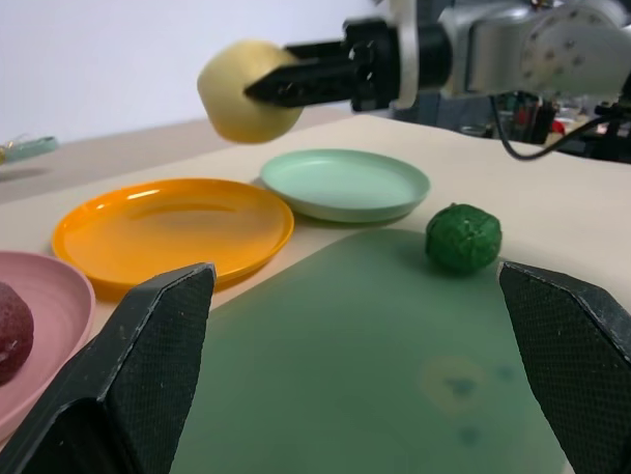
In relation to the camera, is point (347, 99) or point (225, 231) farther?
point (225, 231)

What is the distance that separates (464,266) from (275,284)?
142mm

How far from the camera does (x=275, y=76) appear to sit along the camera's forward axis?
26.3 centimetres

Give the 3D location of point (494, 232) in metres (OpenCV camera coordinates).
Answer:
(0.132, -0.003, 0.299)

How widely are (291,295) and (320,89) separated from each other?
142 mm

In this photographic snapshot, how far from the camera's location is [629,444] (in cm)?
6.0

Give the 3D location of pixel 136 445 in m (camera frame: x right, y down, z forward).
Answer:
(-0.027, 0.032, 0.061)

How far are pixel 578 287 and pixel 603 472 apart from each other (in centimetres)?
3.0

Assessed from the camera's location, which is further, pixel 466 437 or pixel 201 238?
pixel 201 238

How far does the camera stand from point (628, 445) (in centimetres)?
6.0

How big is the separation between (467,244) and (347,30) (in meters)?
0.170

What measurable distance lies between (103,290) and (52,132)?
451 mm

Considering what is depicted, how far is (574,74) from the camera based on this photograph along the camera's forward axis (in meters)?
0.258

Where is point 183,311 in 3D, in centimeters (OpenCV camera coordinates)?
(-2.6, 1.5, 8.1)

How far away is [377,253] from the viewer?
0.349 metres

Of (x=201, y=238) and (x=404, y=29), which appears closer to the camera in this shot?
(x=404, y=29)

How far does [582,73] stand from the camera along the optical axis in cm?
25.5

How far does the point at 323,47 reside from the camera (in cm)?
29.0

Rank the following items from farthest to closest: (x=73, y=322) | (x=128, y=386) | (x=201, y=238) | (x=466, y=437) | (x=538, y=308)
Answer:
(x=201, y=238) > (x=73, y=322) > (x=466, y=437) > (x=538, y=308) > (x=128, y=386)

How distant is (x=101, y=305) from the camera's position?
0.894ft

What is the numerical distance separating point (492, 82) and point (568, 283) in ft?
0.818

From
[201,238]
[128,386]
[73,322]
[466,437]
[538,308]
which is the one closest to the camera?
[128,386]

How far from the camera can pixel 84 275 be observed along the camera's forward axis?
266mm
